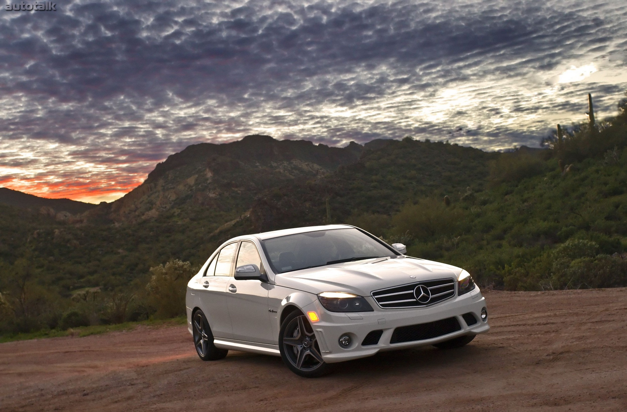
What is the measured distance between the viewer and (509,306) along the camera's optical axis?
37.0 ft

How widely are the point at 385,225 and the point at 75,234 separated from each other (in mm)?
30818

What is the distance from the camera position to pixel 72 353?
566 inches

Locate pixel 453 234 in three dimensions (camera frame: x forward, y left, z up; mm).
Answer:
(33125, -7087, -1428)

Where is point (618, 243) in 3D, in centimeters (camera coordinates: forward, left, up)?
(1939, -908, -110)

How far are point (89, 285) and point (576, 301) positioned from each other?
3907 cm

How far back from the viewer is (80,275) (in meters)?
47.1

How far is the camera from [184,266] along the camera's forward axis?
81.1ft

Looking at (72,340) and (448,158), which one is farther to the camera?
(448,158)

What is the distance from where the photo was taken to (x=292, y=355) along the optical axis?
23.1 feet

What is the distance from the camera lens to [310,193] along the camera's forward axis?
50156mm

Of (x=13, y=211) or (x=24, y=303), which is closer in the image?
(x=24, y=303)

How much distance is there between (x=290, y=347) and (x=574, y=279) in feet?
28.5

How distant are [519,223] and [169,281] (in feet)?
58.8

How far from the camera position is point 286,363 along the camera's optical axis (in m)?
7.04

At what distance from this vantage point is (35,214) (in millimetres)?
69688

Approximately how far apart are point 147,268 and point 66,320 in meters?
24.3

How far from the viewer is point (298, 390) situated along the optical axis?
639cm

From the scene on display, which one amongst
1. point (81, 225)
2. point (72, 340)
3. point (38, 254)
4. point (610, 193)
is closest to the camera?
point (72, 340)

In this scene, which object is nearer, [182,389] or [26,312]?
[182,389]

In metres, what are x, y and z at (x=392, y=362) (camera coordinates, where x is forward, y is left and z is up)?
(7.24, -0.88, -1.74)

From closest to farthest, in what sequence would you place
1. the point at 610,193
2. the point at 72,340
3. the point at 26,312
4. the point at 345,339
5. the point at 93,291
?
the point at 345,339
the point at 72,340
the point at 26,312
the point at 610,193
the point at 93,291

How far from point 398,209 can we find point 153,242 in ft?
73.1
